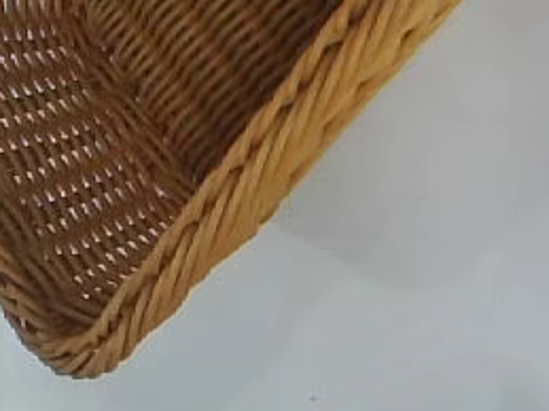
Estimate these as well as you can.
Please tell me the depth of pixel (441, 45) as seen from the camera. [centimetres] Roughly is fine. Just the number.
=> 33
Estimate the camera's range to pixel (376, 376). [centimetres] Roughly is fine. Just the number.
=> 36
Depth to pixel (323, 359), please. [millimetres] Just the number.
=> 374
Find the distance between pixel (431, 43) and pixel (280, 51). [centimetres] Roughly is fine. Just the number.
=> 6
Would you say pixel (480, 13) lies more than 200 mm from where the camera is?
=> yep
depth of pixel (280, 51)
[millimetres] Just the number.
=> 367
